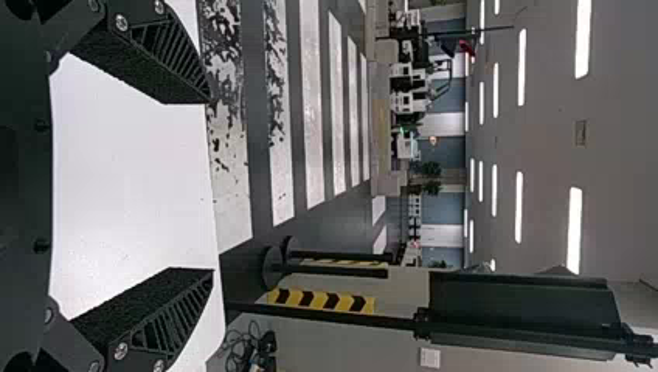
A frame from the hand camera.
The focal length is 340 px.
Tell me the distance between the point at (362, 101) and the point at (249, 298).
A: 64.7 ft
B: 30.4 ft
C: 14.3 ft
C: 14.3 ft

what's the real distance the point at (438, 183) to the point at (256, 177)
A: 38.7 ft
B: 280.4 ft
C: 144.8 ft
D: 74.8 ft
A: 38.7 ft

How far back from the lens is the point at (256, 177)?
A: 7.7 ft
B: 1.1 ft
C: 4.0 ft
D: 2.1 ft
A: 7.7 ft

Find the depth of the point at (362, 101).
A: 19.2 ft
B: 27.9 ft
A: 19.2 ft

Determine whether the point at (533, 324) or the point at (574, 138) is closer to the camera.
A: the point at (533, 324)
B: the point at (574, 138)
A: the point at (533, 324)

